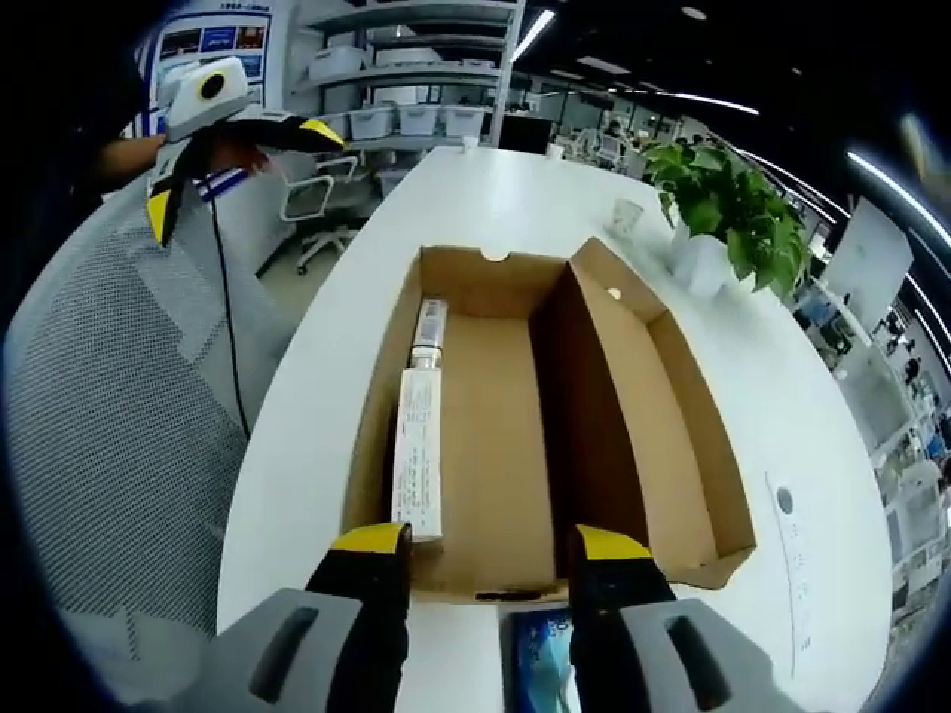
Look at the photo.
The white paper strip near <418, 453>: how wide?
approximately 2.6cm

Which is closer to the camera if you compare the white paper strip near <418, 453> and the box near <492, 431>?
the white paper strip

